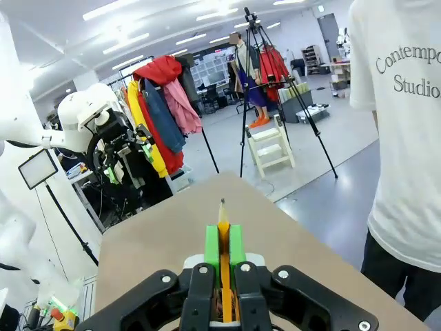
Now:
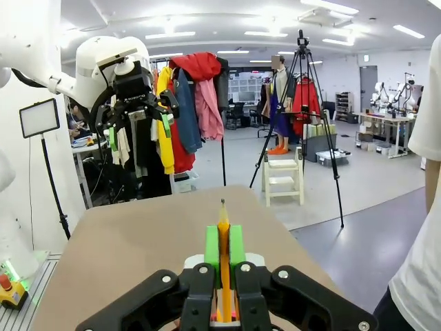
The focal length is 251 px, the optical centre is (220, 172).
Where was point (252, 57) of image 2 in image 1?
[211, 38]
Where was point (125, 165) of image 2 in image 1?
[122, 180]
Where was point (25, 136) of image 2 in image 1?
[30, 187]
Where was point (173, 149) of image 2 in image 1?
[161, 153]
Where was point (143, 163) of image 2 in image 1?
[138, 174]
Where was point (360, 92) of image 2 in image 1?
[325, 42]
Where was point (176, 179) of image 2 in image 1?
[172, 178]
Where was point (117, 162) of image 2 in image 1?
[116, 183]
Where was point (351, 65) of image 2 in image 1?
[308, 19]
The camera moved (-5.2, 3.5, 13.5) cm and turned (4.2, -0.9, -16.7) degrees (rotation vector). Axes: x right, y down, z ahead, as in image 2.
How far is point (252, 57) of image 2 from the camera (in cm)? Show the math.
Match in image 1: (211, 38)
Lens distortion: too large to triangulate
Depth by eye ≈ 556.7 cm
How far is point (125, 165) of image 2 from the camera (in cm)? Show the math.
Match in image 1: (122, 180)
Lens distortion: too large to triangulate
Depth by eye ≈ 181.4 cm
